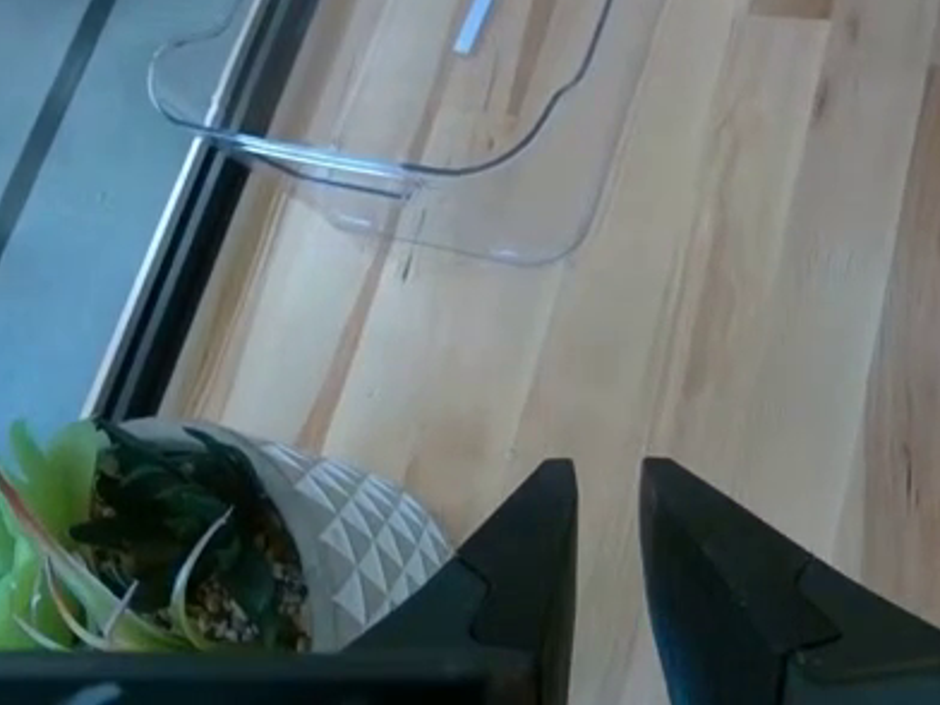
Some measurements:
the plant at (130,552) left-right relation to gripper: left
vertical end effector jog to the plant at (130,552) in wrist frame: down: 5.1 cm
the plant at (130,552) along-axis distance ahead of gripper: 6.2 cm
